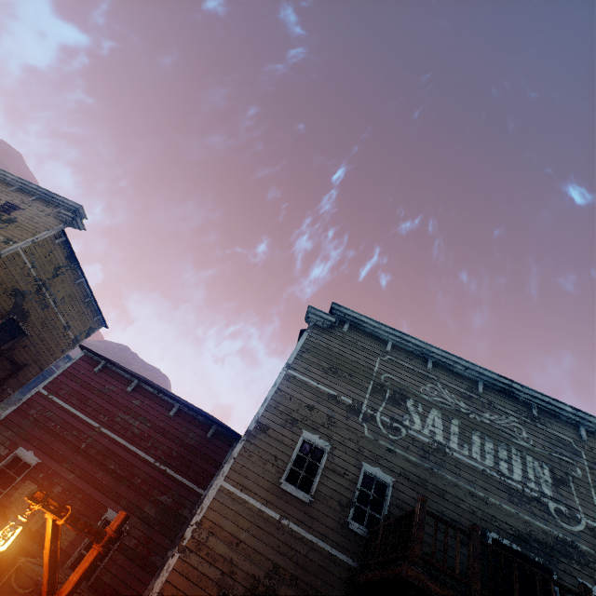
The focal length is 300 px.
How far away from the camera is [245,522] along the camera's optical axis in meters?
7.53

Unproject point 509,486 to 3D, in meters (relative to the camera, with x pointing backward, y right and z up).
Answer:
(-9.16, 6.52, -5.80)

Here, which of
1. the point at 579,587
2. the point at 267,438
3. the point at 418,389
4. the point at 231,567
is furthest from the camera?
the point at 418,389

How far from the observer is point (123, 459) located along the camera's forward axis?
10562 millimetres

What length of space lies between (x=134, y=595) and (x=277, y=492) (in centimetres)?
503

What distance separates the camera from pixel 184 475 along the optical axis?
34.5 feet

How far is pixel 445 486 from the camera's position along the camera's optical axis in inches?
349

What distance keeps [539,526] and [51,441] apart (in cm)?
1587

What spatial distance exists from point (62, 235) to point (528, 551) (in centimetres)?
2279

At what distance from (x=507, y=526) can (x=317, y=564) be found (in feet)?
18.4

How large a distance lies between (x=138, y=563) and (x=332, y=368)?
8297mm

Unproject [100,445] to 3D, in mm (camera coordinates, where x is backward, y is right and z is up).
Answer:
(-10750, -7139, -5325)

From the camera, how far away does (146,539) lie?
9180 mm

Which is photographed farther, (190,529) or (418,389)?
(418,389)

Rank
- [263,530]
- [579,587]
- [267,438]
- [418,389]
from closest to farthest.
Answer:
[579,587]
[263,530]
[267,438]
[418,389]

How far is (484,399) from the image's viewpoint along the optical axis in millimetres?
11258

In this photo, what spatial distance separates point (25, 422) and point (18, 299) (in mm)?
7625

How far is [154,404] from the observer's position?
12.1 meters

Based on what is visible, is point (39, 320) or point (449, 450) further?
point (39, 320)

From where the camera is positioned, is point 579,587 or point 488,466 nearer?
point 579,587

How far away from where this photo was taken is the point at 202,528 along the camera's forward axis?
7320mm

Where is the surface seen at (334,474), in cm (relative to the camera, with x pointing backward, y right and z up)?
(-864, 107, -512)

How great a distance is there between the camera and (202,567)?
6.83 m
